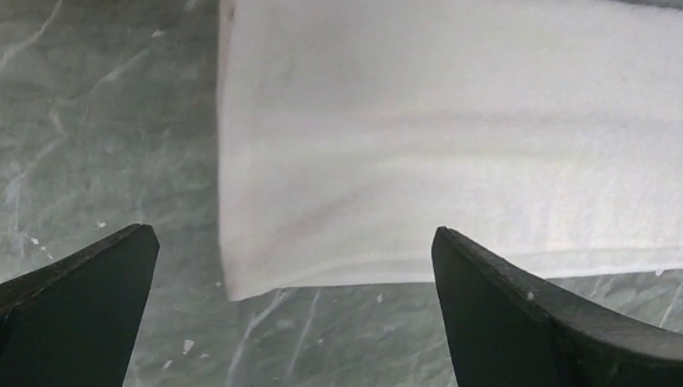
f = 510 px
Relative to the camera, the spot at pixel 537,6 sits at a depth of 10.4 in.
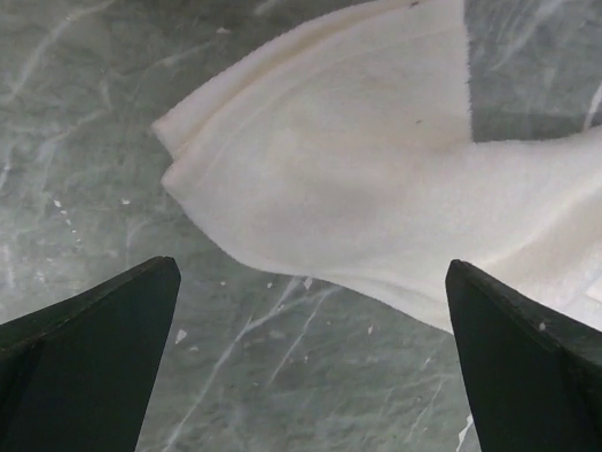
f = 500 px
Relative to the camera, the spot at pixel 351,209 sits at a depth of 9.3 in.
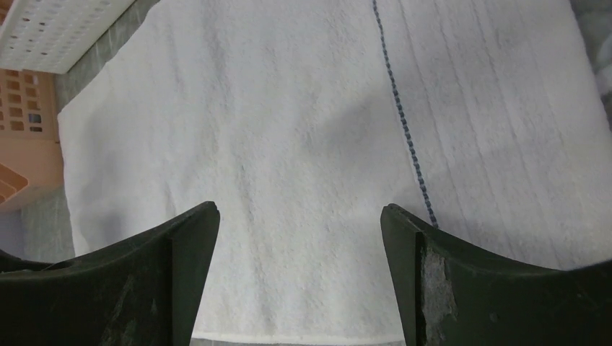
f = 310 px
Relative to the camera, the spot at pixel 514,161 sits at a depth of 5.2 in.
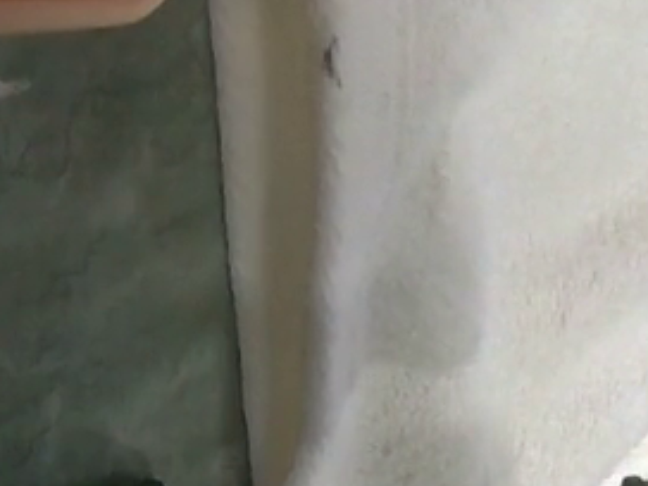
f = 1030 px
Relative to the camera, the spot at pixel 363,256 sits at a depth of 5.7 in.
